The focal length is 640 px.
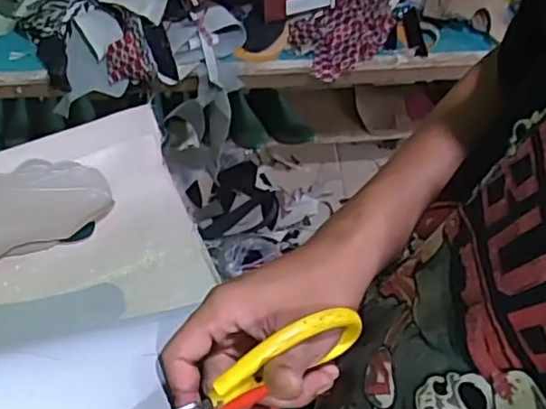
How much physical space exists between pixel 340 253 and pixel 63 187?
52.3 centimetres

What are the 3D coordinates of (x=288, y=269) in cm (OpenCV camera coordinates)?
(0.9, 4.0, 39.2)

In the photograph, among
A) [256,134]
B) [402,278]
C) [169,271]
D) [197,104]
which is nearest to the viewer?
[402,278]

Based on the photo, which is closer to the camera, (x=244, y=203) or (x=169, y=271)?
(x=169, y=271)

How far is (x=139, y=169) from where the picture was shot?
864 millimetres

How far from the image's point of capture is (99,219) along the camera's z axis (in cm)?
81.1

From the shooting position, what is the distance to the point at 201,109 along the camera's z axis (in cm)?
119.9

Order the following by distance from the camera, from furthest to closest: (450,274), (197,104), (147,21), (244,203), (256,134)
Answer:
(244,203) → (256,134) → (197,104) → (147,21) → (450,274)

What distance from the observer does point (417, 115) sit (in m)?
1.612

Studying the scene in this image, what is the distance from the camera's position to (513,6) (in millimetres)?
1257

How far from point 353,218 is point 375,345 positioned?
0.080 metres

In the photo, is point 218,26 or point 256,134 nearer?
point 218,26

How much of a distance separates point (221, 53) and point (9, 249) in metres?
0.536

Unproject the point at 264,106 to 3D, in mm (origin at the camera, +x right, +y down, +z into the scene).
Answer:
(-23, -218, 1450)

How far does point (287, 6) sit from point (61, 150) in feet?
1.678

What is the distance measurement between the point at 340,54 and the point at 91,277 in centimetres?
62.4

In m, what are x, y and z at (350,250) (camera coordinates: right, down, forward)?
(0.046, 0.029, 0.403)

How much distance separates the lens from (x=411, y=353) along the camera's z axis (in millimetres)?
353

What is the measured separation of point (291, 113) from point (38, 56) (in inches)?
23.81

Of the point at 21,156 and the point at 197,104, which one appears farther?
the point at 197,104

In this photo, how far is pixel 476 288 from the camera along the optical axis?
0.319 m

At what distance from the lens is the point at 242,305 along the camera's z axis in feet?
1.237

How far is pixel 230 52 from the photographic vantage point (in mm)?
1131
